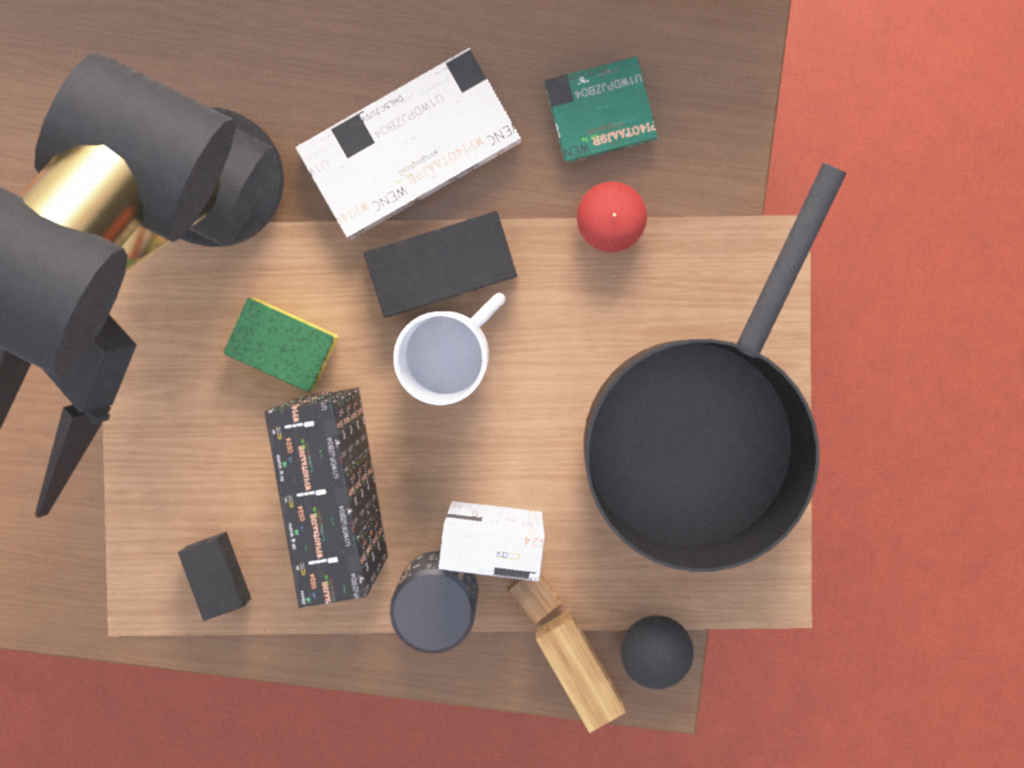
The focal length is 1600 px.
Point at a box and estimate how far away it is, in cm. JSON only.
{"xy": [440, 264], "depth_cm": 143.1}
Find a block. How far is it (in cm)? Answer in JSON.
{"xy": [214, 576], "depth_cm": 144.5}
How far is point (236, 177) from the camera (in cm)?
132.9
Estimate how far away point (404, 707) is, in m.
2.112
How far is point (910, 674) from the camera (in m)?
2.107
